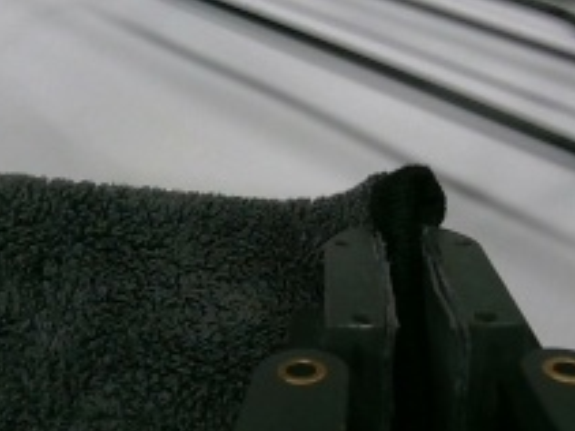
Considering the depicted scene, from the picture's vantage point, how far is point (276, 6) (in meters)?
0.22

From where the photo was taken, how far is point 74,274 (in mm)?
126

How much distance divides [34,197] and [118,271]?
0.02 meters

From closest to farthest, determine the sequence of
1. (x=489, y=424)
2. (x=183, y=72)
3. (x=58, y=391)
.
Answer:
(x=489, y=424) < (x=58, y=391) < (x=183, y=72)

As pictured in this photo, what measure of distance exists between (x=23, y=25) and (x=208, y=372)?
20.2 cm

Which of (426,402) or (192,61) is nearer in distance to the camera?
(426,402)

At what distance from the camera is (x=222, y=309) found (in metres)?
0.12

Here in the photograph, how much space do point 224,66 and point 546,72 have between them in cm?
10.5

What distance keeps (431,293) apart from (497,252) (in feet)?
0.22

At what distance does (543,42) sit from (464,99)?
33 mm

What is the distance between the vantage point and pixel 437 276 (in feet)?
0.28

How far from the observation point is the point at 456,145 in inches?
6.50

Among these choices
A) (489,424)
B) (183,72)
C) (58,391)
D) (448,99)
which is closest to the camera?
(489,424)

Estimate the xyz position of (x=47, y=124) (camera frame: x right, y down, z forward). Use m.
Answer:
(-0.082, -0.031, 0.213)

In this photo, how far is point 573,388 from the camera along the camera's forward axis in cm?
6.2

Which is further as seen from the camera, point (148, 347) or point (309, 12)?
point (309, 12)

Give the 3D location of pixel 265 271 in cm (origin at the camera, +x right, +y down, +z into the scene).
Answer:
(-0.4, 1.1, 11.9)

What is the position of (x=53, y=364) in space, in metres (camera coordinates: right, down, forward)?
(-0.045, 0.029, 0.117)

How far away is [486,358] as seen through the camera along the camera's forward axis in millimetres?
72

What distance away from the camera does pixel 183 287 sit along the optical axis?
0.12 meters

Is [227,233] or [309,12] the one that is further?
[309,12]

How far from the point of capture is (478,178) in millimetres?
157

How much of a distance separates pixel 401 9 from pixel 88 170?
117 millimetres
